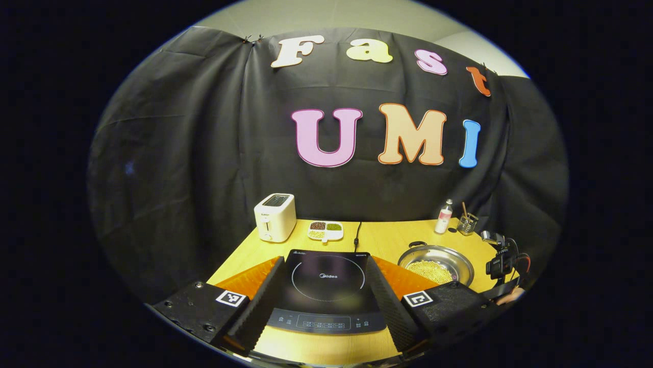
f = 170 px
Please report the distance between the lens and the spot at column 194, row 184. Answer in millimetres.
533 mm
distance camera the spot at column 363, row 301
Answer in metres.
0.285 m
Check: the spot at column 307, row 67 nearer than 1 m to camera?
Yep
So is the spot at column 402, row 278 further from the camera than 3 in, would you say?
Yep
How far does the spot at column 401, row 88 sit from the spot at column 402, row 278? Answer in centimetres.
77.6 cm
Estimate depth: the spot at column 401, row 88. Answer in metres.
0.542 m
